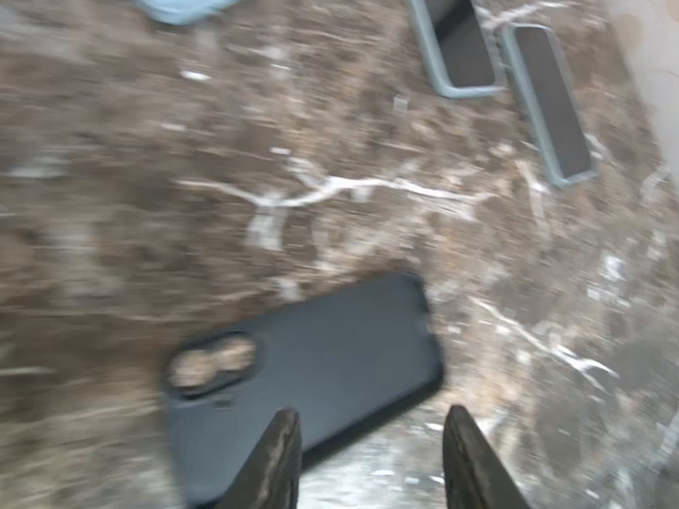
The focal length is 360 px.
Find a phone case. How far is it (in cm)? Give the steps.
Location: (348, 359)
Edges: (170, 438), (435, 339)
Size in the image = √((435 − 170)² + (438 − 339)²) = 283 px
Real size ≈ 14.9 cm
Distance from the camera = focal length × real size ÷ size in the image = 360 × 14.9 ÷ 283 = 19.0 cm
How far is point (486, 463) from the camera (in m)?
0.073
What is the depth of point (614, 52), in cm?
46.4
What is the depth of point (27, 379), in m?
0.137
